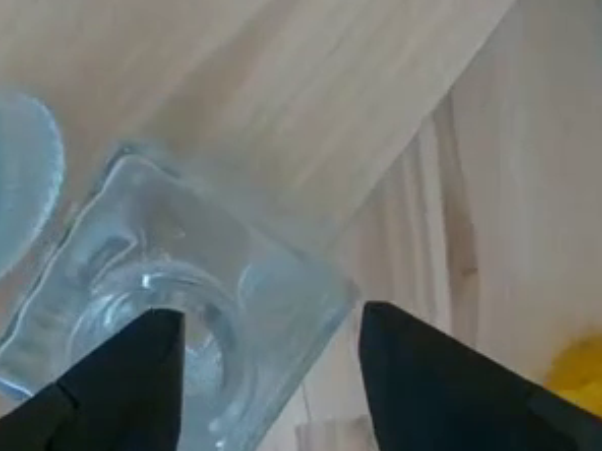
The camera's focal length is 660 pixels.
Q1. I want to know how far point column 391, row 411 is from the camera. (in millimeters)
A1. 93 millimeters.

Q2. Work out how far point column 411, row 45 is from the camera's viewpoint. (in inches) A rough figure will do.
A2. 7 inches.

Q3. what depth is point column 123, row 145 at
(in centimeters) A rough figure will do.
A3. 18 centimeters.

